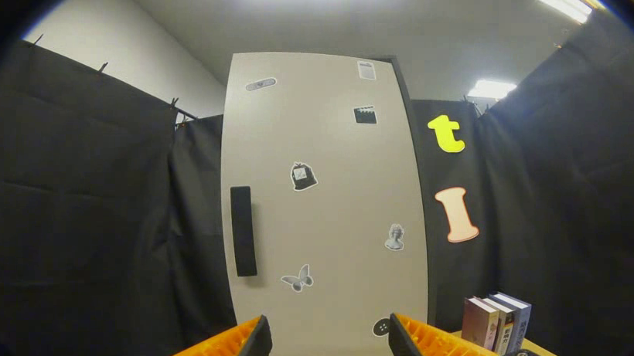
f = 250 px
Give me the depth of the cabinet door at (325, 225).

about 38.9 cm

Give me the depth of the point at (168, 55).

about 151.9 cm

Give me the depth of the books at (490, 322).

about 40.2 cm

Give me the depth of the point at (174, 247).

about 95.2 cm

Give me the depth of the point at (373, 170).

about 43.2 cm

Give me the depth of the point at (207, 178).

about 112.2 cm

What distance is there between the books at (490, 322) and the cabinet door at (325, 225)?

about 50.2 cm

